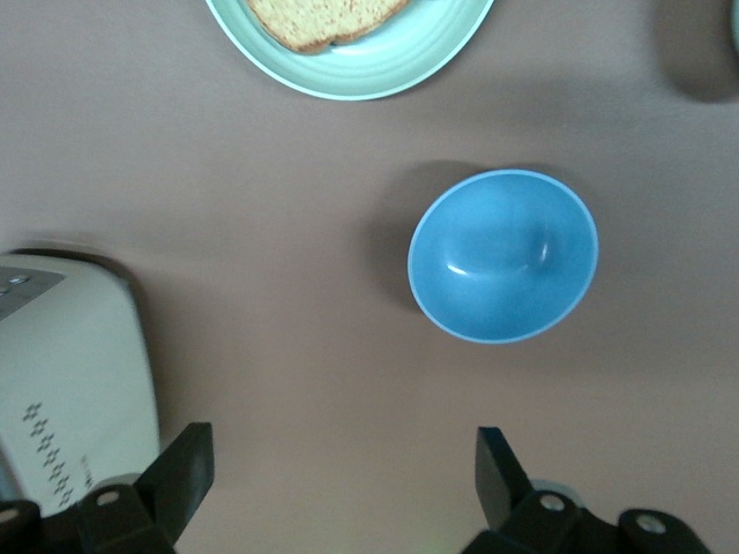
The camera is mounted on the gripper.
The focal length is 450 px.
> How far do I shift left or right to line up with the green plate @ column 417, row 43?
right by 1.6 in
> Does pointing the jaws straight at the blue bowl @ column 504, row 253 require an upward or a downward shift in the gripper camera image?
up
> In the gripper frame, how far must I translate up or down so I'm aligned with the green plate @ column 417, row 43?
up by 8.4 in
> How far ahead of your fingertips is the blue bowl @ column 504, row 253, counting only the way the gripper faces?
roughly 8.3 in
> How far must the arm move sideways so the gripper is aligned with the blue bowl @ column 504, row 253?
right by 4.6 in
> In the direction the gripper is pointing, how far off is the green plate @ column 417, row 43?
roughly 6.3 in
